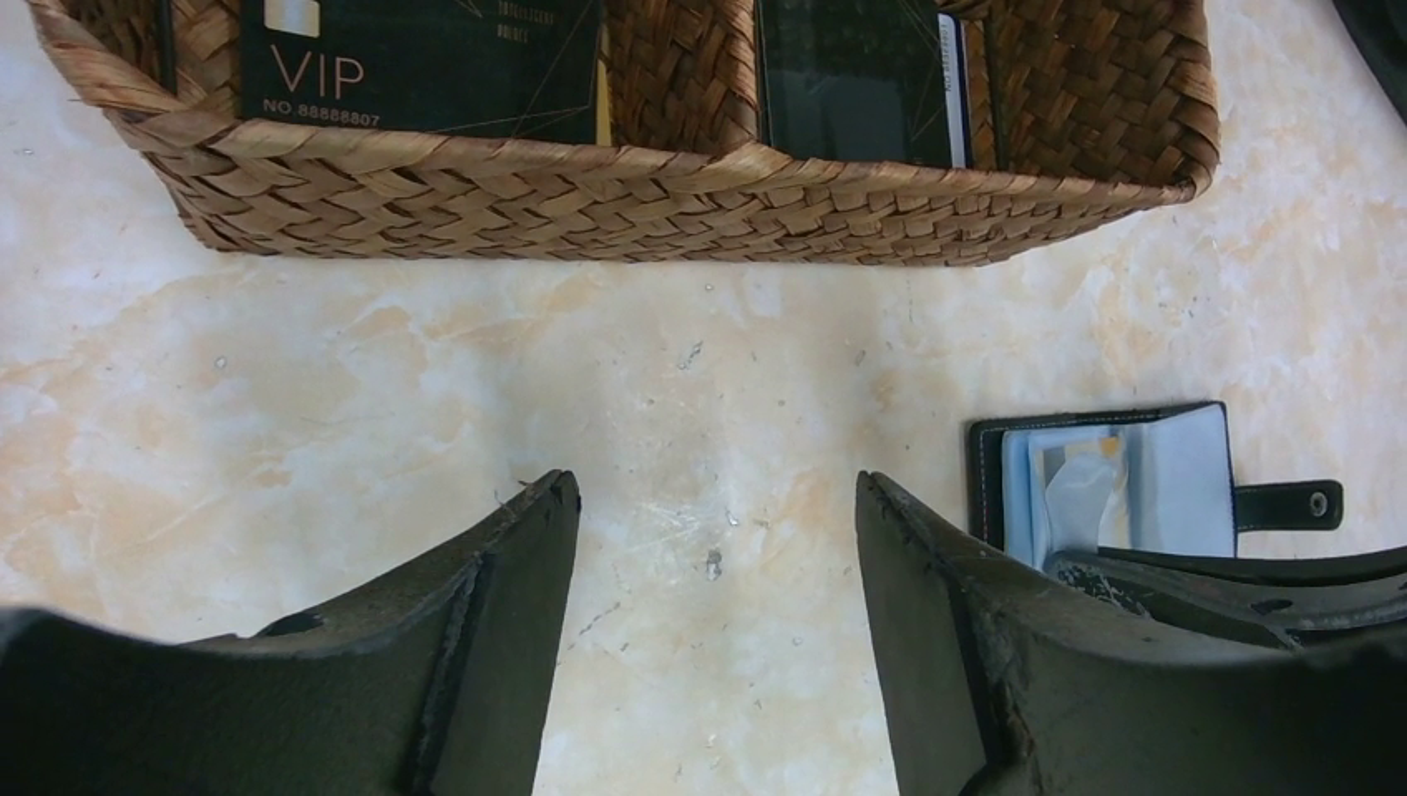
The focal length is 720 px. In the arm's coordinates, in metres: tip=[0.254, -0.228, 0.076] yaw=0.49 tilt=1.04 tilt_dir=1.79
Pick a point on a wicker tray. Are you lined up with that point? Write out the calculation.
Wicker tray: at (286, 189)
Where the gripper would land if lowered straight down: (626, 487)
Gap right in the image ≈ -0.082 m
Gap up in the image ≈ 0.054 m
Image right, in the arm's axes = (cos(yaw), sin(yaw)) = (cos(0.49), sin(0.49)) = (0.882, 0.471)
Image up, in the arm's axes = (-sin(yaw), cos(yaw)) = (-0.471, 0.882)
Move = gap right * image right + gap up * image up = -0.082 * (0.882, 0.471) + 0.054 * (-0.471, 0.882) = (-0.098, 0.009) m
Target = tip + move = (0.254, -0.228) + (-0.098, 0.009) = (0.156, -0.219) m
Distance to move = sqrt((-0.098)^2 + 0.009^2) = 0.098 m
Lined up (within 0.02 m)? 0.098 >= 0.02, so no
